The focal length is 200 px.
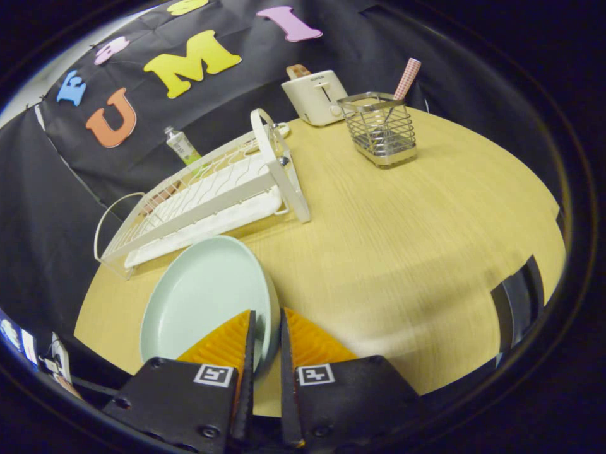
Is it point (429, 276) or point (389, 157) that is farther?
point (389, 157)

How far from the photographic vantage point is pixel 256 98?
2.037 ft

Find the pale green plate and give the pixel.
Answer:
(201, 296)

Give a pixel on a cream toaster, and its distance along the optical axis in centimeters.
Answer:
(315, 96), 38.8 centimeters

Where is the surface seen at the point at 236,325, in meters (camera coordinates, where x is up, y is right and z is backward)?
(-0.072, -0.040, -0.110)

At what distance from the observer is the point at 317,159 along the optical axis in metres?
0.35

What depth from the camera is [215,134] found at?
27.57 inches

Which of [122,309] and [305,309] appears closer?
[305,309]

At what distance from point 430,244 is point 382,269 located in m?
0.05

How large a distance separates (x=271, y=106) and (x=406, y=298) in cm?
82.2

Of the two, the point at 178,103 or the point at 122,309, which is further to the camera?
the point at 178,103

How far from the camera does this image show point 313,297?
0.16m

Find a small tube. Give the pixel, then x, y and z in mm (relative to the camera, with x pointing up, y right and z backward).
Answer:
[182,145], at (281, -339, -470)

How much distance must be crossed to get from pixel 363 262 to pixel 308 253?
57 millimetres

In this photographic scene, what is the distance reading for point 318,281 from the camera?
0.17 meters

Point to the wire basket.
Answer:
(379, 129)

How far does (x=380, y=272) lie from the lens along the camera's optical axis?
0.16 meters

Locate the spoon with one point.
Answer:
(406, 79)

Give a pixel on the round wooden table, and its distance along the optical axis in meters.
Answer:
(396,252), 0.167 meters

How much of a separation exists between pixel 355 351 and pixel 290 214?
0.636 ft

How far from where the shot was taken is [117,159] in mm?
616

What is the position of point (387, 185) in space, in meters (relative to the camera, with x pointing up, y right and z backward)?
(0.059, 0.108, -0.236)

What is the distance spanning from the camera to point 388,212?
205 millimetres
